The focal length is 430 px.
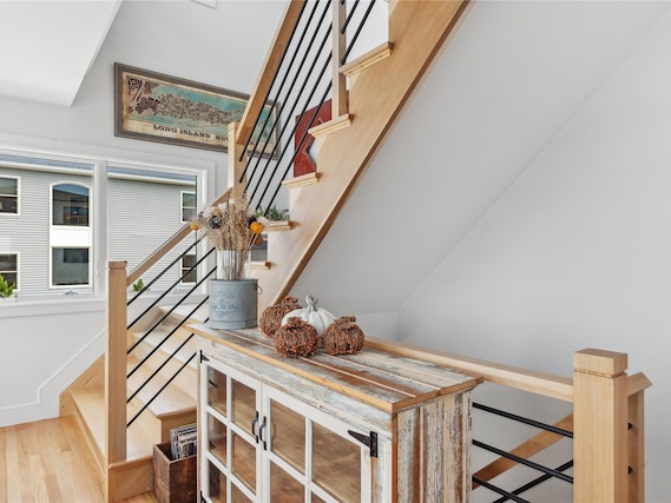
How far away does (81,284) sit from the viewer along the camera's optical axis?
11.0 ft

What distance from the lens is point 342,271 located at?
2127 mm

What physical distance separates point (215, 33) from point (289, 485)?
12.8 ft

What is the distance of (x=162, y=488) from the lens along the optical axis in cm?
197

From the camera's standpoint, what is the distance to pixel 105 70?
10.9 feet

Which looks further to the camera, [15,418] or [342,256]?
[15,418]

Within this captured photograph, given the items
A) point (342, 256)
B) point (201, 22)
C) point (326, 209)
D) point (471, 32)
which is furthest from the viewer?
point (201, 22)

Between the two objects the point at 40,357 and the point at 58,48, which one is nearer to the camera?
the point at 58,48

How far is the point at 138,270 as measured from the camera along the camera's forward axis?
201 centimetres

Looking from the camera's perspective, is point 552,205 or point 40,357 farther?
point 40,357

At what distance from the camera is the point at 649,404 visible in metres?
1.84

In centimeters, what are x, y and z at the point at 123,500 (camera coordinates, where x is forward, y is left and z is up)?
(202, 101, -118)

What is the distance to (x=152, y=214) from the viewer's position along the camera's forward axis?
146 inches

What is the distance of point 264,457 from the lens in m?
1.40

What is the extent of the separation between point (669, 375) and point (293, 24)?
216cm

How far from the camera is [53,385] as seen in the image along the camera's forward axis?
3.08m

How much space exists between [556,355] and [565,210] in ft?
2.31

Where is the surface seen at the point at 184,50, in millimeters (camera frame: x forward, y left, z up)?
(3762, 1329, 1773)

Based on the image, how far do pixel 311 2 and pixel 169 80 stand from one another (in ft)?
5.73

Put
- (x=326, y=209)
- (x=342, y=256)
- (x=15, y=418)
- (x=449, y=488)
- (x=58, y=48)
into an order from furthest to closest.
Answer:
(x=15, y=418) → (x=58, y=48) → (x=342, y=256) → (x=326, y=209) → (x=449, y=488)

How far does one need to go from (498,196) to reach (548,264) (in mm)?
424

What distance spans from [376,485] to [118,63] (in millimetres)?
3612

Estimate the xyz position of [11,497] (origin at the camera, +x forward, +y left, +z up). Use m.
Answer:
(2.03, 1.56, -1.19)
